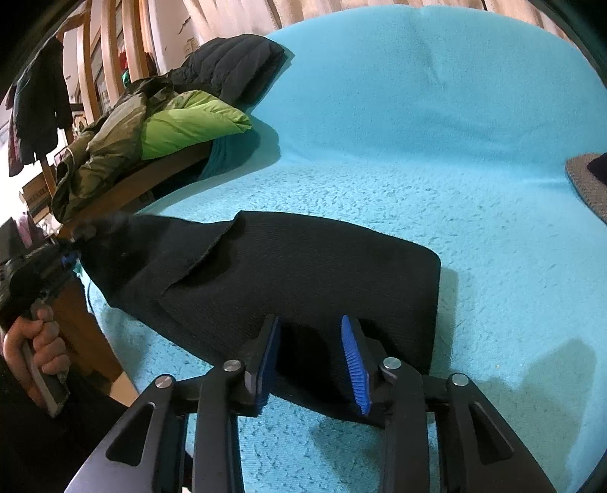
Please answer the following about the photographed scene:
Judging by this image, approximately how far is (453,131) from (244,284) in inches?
22.14

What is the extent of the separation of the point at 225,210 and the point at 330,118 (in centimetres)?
38.4

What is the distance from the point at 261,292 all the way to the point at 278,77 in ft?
2.260

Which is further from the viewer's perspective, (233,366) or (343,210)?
(343,210)

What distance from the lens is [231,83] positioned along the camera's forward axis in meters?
0.555

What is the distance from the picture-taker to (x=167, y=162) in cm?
59.1

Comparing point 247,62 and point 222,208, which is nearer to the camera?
point 222,208

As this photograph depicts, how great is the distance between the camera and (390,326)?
0.124 meters

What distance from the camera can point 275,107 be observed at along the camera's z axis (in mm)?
595

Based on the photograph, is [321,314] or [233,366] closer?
[233,366]

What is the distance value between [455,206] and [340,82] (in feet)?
1.479

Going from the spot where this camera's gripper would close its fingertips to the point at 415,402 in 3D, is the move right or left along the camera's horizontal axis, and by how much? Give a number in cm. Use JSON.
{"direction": "right", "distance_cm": 3.2}

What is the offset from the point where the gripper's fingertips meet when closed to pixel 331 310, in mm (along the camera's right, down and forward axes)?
(13, -6, 7)

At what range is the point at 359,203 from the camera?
335 millimetres

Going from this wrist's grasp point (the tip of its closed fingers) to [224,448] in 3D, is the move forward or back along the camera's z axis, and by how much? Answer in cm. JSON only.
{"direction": "back", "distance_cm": 8.7}

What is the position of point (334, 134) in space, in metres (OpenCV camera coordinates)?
(0.069, -0.332, 0.561)

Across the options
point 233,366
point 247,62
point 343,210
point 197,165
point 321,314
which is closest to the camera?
point 233,366

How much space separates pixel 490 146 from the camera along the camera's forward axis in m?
0.379

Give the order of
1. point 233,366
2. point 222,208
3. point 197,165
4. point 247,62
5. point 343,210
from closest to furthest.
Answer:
point 233,366 < point 343,210 < point 222,208 < point 247,62 < point 197,165

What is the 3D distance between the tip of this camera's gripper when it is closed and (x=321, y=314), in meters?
0.010

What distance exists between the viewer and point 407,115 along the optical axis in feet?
1.483

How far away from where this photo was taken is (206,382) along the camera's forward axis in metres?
0.067

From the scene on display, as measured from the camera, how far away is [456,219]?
0.260 metres

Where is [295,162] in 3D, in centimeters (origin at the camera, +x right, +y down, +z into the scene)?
(-3.9, -27.7, 63.6)

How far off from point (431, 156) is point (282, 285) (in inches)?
20.40

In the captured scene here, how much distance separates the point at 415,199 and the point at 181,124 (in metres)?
0.613

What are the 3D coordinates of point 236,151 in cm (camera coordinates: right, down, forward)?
(-25.0, -37.2, 72.0)
